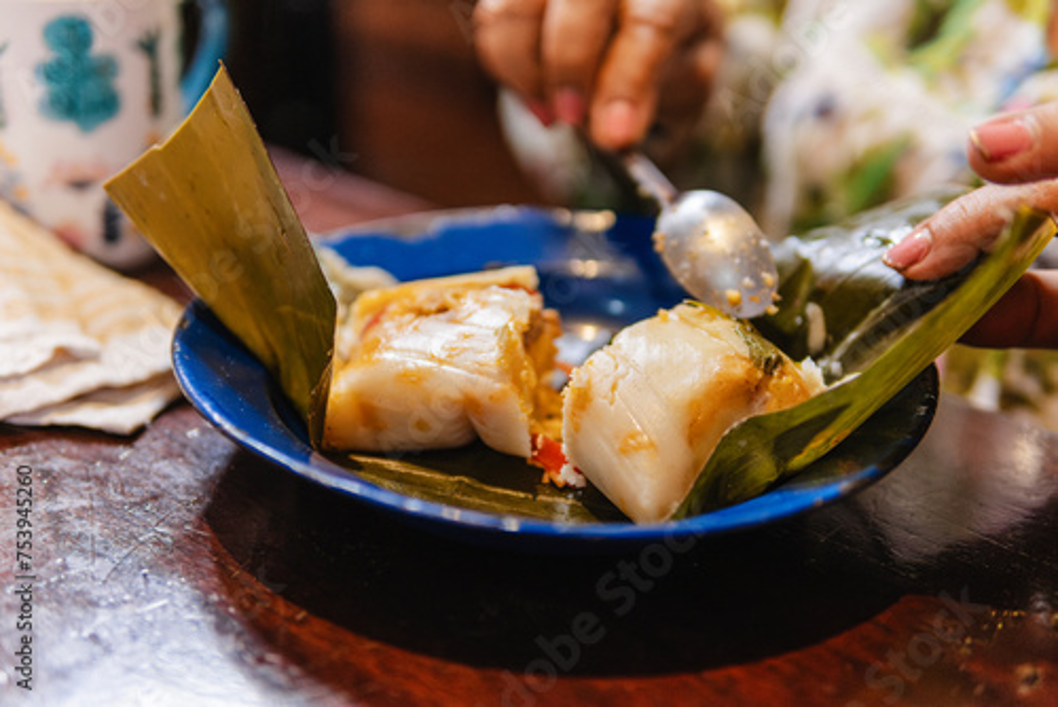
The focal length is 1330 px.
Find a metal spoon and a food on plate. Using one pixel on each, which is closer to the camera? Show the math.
Metal spoon: pixel (709, 244), depth ~ 42.2 cm
Food on plate: pixel (671, 403), depth ~ 34.5 cm
Compare the depths: 34.5 < 42.2
Closer to the camera: food on plate
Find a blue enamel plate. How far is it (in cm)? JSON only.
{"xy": [479, 475], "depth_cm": 36.5}
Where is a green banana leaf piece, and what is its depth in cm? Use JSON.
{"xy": [238, 242], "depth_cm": 37.4}
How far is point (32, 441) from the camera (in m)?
0.370
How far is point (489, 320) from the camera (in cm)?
38.1
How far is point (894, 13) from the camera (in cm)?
57.3
